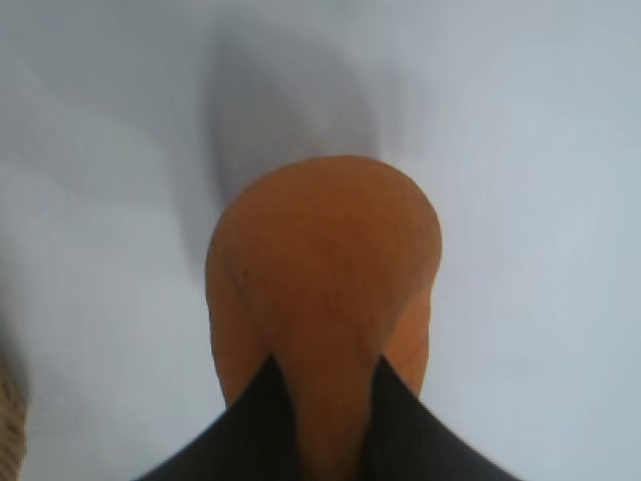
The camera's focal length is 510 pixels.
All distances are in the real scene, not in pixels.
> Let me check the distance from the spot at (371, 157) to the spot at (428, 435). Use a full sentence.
The distance from the spot at (371, 157) to the spot at (428, 435) is 10 centimeters.
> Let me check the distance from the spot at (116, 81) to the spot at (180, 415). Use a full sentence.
The distance from the spot at (116, 81) to the spot at (180, 415) is 13 centimeters.
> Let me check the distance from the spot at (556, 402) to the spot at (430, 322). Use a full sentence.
The distance from the spot at (556, 402) to the spot at (430, 322) is 7 centimeters.
